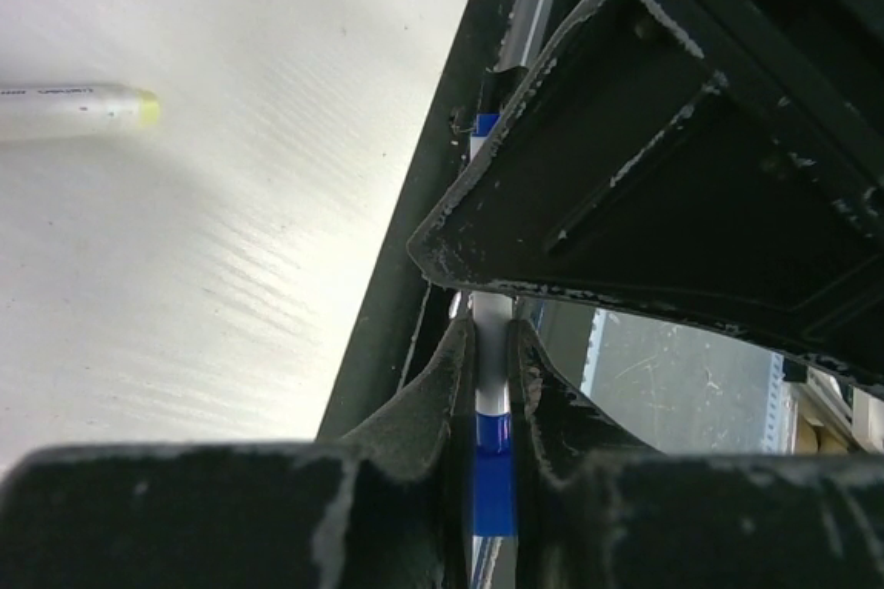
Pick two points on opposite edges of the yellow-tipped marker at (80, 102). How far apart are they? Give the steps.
Physical size ≈ 1.4 cm
Edges: (80, 83), (80, 136)
Size in the image = 136 − 83 = 53 px
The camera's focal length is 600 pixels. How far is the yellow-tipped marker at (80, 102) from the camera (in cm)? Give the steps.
Distance from the camera = focal length × physical size ÷ size in the image = 600 × 1.4 ÷ 53 = 15.8 cm
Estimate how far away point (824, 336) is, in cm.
9.5
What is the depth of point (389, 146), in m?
0.26
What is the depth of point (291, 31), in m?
0.22
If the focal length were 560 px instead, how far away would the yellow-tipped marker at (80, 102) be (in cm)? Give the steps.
Distance from the camera = focal length × physical size ÷ size in the image = 560 × 1.4 ÷ 53 = 14.8 cm
